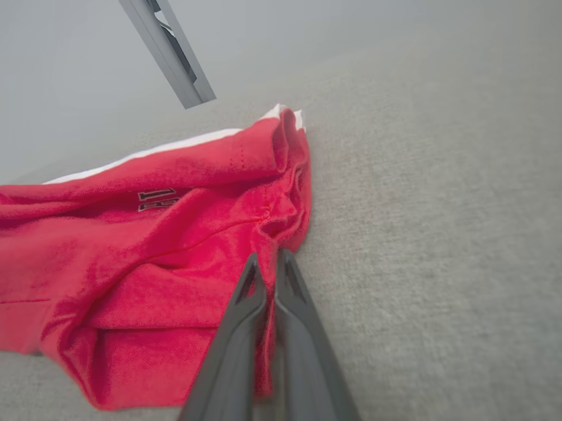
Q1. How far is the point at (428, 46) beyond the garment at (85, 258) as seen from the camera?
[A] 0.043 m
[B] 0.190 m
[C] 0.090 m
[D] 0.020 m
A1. C

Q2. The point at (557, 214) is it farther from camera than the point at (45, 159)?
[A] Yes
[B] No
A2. B

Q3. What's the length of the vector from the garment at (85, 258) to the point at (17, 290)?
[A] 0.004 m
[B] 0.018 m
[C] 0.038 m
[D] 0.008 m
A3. C

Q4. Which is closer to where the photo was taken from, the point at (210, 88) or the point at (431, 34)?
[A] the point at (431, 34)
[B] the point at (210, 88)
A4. A

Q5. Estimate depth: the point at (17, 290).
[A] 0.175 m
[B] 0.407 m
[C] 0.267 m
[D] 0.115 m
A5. D

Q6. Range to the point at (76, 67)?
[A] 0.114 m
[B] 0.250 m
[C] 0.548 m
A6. C

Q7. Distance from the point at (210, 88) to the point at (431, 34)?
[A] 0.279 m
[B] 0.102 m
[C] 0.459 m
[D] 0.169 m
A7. C

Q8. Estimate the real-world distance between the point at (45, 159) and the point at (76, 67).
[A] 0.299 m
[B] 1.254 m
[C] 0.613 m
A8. A

